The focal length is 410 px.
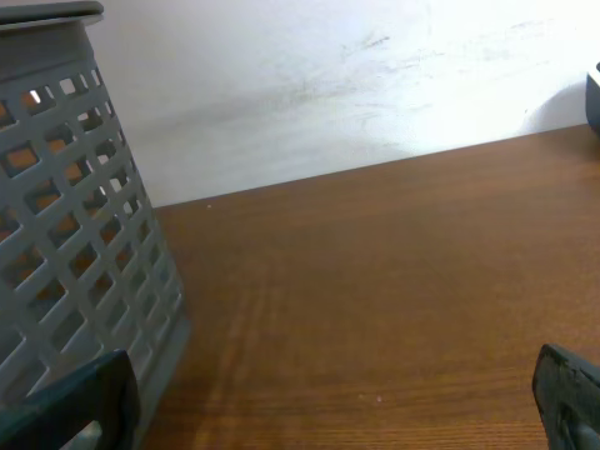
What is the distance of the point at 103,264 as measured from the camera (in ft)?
0.955

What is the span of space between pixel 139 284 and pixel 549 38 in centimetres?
54.1

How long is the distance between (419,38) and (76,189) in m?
0.443

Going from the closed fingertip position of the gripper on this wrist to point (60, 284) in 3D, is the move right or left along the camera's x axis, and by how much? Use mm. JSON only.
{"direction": "left", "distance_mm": 152}

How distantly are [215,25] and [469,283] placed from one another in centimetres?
47.8

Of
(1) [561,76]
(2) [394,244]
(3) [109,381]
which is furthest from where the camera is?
(1) [561,76]

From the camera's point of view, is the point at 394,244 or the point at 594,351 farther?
the point at 394,244

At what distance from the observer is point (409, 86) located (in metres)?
0.551

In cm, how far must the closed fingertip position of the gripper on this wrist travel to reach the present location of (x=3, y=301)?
19.6

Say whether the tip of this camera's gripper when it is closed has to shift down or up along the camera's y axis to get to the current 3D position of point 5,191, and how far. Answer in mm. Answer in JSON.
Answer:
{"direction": "up", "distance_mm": 51}

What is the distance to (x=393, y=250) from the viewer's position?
420 mm

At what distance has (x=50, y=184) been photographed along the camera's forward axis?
0.262m

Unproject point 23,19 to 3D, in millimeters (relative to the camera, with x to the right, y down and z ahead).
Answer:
(-149, -111, 234)

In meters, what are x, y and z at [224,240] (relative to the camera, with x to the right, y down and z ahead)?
(-0.101, 0.021, 0.564)

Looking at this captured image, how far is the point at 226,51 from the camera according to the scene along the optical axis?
1.926 ft

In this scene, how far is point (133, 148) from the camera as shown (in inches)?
27.95

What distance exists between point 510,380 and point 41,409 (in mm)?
266

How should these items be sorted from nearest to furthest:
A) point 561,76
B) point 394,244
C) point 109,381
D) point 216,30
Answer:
point 109,381 < point 394,244 < point 561,76 < point 216,30

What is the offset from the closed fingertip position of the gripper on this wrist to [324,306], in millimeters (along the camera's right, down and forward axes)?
(15, 43, 285)

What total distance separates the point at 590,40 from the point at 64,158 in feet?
1.895

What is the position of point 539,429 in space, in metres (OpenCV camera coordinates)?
(0.140, 0.120, 0.223)

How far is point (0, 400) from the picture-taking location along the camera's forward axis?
208 mm

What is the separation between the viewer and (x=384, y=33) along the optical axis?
1.718 ft

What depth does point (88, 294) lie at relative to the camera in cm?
27.3

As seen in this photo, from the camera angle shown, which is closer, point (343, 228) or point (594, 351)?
point (594, 351)

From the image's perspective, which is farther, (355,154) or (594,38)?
(355,154)

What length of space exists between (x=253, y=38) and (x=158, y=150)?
0.837 ft
